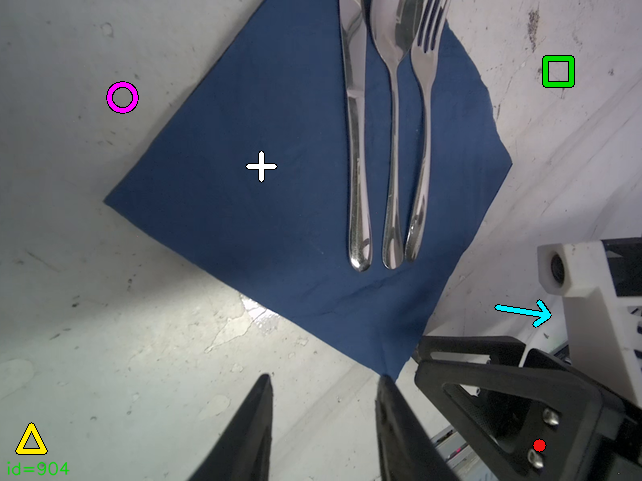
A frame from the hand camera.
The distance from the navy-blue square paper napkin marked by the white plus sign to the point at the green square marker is 0.285m.
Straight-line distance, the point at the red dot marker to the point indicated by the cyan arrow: 0.239m.
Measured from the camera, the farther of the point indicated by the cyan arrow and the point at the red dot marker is the point indicated by the cyan arrow.
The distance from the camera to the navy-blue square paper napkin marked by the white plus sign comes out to 0.136m.
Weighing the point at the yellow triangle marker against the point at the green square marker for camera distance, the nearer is the point at the yellow triangle marker.
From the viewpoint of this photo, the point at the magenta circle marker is 0.111m away.
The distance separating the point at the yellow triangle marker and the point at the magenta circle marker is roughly 0.140m.
